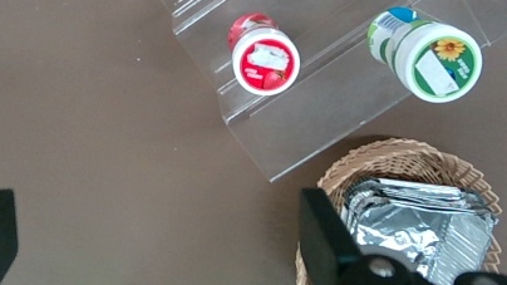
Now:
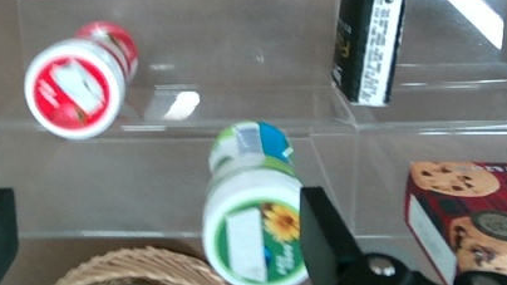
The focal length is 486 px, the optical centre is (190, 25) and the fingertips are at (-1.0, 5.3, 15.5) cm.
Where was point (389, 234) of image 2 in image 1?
out of view
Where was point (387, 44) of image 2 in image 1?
out of view
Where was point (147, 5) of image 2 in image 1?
out of view
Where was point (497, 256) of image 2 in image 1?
out of view
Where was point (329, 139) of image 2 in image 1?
out of view
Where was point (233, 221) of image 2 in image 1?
[420, 66]
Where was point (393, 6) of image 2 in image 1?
out of view
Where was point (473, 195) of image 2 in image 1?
out of view
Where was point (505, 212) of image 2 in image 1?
out of view
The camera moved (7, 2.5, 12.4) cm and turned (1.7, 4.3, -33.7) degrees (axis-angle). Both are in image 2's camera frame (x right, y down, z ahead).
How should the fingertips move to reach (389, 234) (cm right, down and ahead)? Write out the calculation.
Match in image 1: out of view, so can't triangulate
Depth ≈ 30.4 cm
Right of the camera ≈ 12.6 cm
Down from the camera ≈ 13.2 cm
From the fingertips = (right, down, depth) - fingertips = (12.6, 13.2, 30.4) - (-1.0, 5.3, 15.5) = (13.6, 7.9, 14.9) cm
Would closing now pinch that exact spot? no
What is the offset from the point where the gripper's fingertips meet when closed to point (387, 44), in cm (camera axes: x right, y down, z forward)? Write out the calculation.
Match in image 1: out of view, so can't triangulate
Depth ≈ 28.7 cm
Right of the camera = (x - centre x) * depth / focal length = (387 - 190) * 28.7 / 486 = 11.6 cm
Down from the camera = (y - centre y) * depth / focal length = (44 - 25) * 28.7 / 486 = 1.1 cm
From the fingertips = (right, down, depth) - fingertips = (11.6, 1.1, 28.7) - (-1.0, 5.3, 15.5) = (12.6, -4.2, 13.2) cm
Would closing now pinch that exact spot? no
